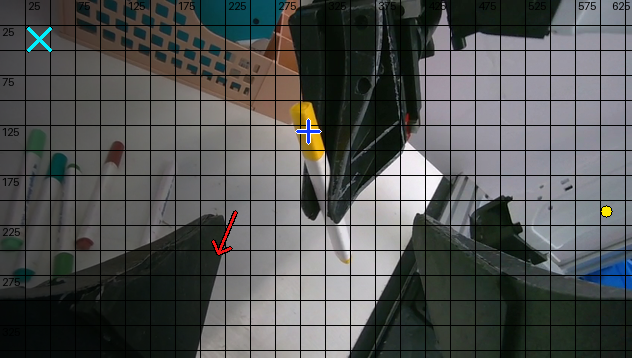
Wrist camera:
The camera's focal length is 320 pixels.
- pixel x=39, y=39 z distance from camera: 37.7 cm
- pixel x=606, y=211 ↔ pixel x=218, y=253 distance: 38.8 cm
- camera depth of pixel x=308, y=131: 17.3 cm
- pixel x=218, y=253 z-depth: 14.3 cm
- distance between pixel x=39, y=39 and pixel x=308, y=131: 40.9 cm
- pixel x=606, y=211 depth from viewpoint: 33.0 cm
